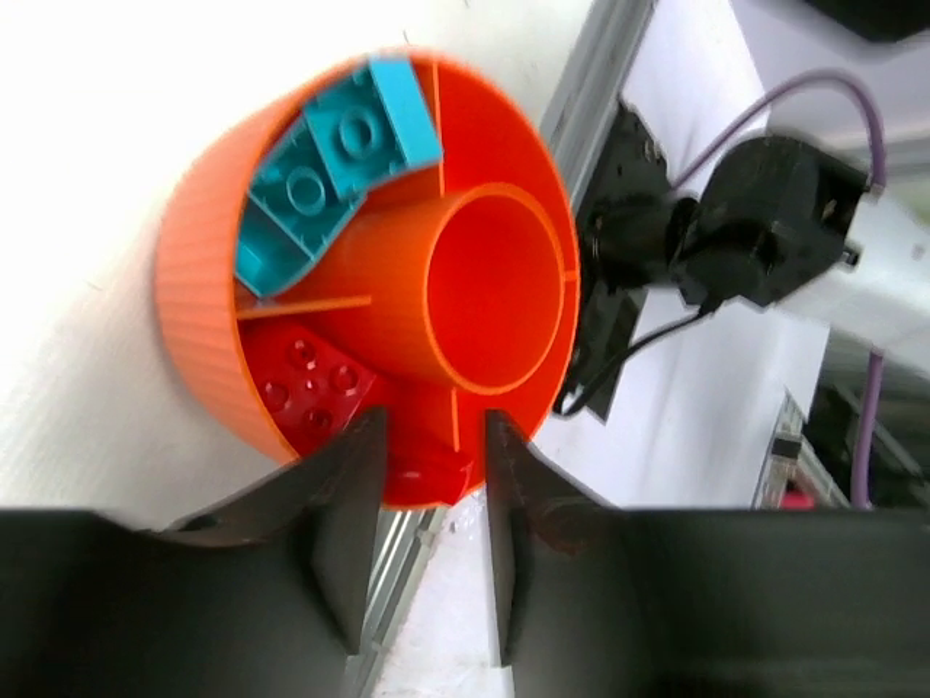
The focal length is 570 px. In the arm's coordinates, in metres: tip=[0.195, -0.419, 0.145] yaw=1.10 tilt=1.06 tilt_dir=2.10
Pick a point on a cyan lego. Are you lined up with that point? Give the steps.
Cyan lego: pixel (372, 130)
Spot straight below the gripper: (330, 399)
Gap right in the image ≈ 0.003 m
Gap up in the image ≈ 0.081 m
Image right, in the arm's axes = (cos(yaw), sin(yaw)) = (cos(1.10), sin(1.10)) = (0.454, 0.891)
Image up, in the arm's axes = (-sin(yaw), cos(yaw)) = (-0.891, 0.454)
Move = gap right × image right + gap up × image up = 0.003 × (0.454, 0.891) + 0.081 × (-0.891, 0.454) = (-0.071, 0.039) m
New position = tip + move = (0.195, -0.419) + (-0.071, 0.039) = (0.124, -0.380) m
Distance to move = √((-0.071)² + 0.039²) = 0.081 m
Lined up (within 0.02 m)? 0.081 ≥ 0.02, so no
